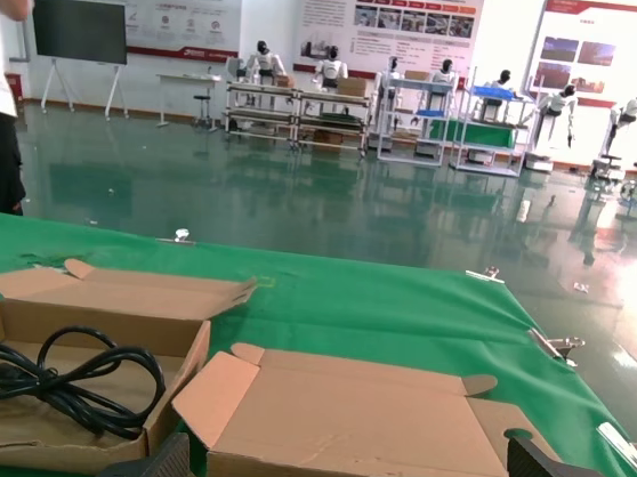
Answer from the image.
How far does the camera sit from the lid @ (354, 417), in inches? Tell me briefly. From the lens, the lid @ (354, 417) is about 16.0 in away.
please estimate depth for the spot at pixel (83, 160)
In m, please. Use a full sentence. The camera is separated from the spot at pixel (83, 160) by 4.850 m.
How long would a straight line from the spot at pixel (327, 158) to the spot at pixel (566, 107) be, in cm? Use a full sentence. A straight line from the spot at pixel (327, 158) to the spot at pixel (566, 107) would be 351.6 cm long.
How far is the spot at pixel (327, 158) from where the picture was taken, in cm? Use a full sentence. The camera sees the spot at pixel (327, 158) at a depth of 646.6 cm.
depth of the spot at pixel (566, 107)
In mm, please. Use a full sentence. The camera is separated from the spot at pixel (566, 107) by 6408 mm.
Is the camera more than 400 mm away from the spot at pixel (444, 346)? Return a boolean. True
